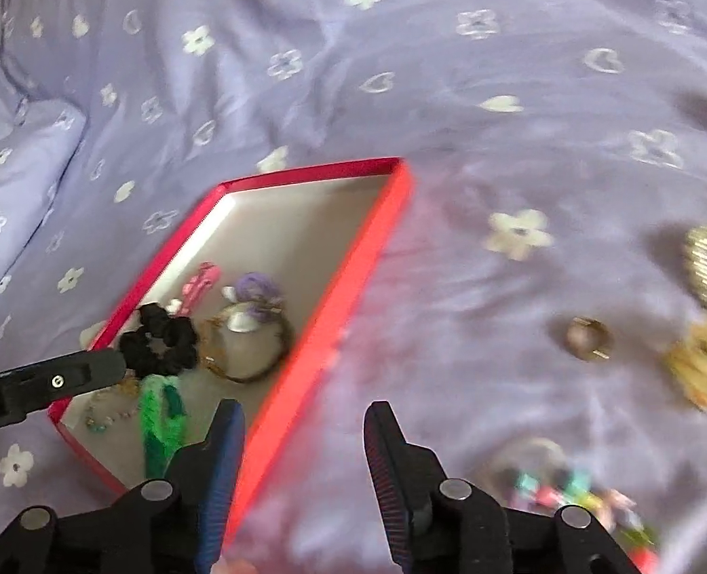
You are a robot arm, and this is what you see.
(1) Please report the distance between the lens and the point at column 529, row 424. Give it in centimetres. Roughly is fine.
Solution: That's 17 centimetres.
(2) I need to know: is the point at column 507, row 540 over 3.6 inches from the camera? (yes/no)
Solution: No
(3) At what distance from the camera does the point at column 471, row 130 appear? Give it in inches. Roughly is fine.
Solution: 13 inches, roughly.
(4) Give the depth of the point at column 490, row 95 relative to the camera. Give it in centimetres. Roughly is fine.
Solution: That's 34 centimetres.
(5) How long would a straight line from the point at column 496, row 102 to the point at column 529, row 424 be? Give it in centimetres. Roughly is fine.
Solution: roughly 28 centimetres
